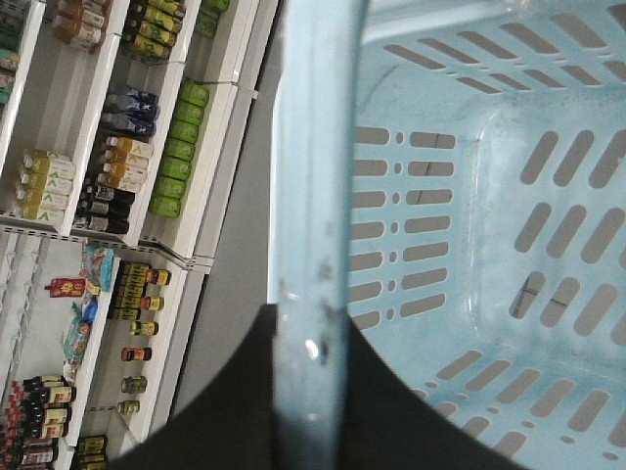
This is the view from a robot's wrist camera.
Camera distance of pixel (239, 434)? ~66 mm.
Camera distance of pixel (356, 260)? ~272 mm.
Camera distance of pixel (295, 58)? ~87 mm.
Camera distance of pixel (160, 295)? ~2482 mm.
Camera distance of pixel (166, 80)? ~2300 mm.
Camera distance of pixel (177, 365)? ~2422 mm.
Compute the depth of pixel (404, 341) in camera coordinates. ~295 mm.
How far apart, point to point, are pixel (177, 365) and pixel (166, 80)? ~1389 mm.
